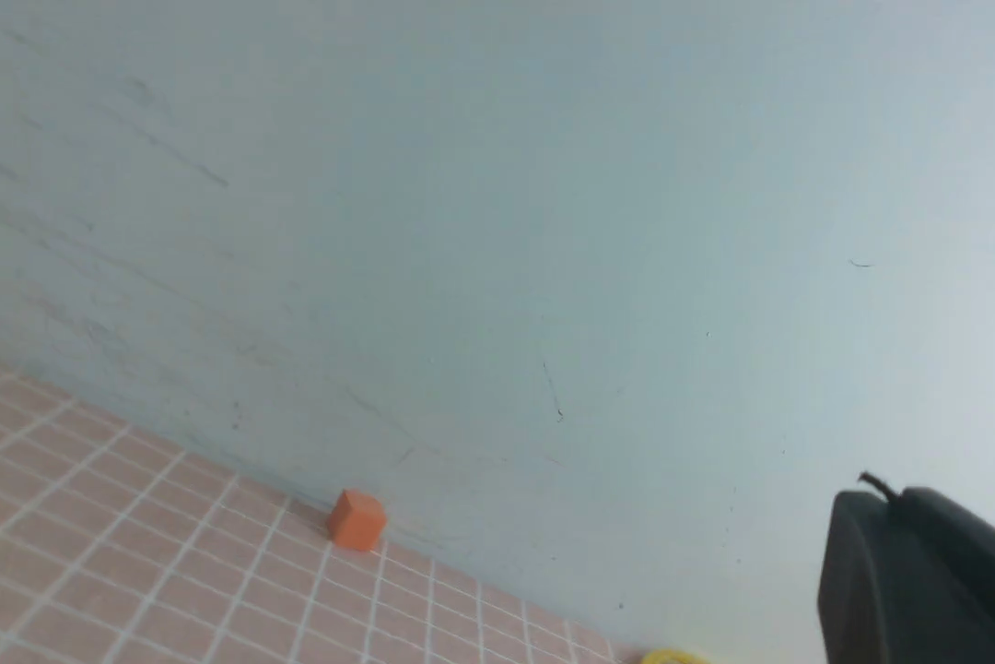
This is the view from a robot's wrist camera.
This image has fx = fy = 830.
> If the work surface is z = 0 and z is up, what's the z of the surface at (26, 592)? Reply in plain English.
It's 0.0 cm up.
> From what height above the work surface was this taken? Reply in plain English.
The camera is at 33.4 cm.
